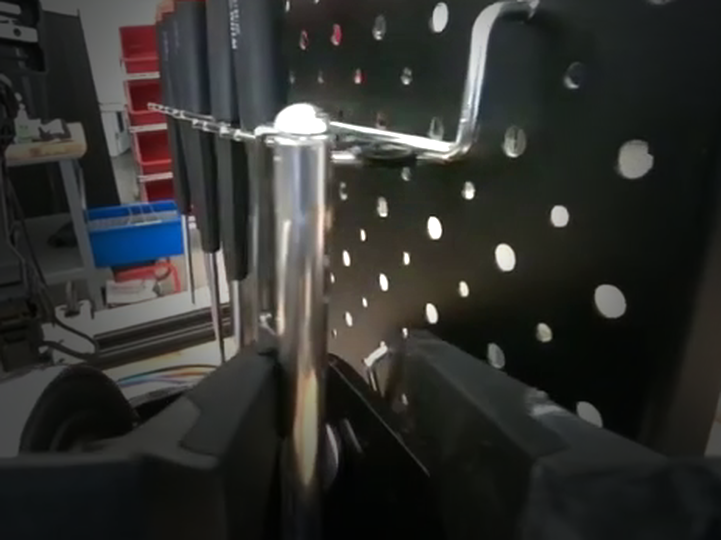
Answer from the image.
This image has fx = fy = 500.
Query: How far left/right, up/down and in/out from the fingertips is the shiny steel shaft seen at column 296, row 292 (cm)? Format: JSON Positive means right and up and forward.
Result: {"right_cm": -1.0, "up_cm": 1.9, "forward_cm": -1.4}
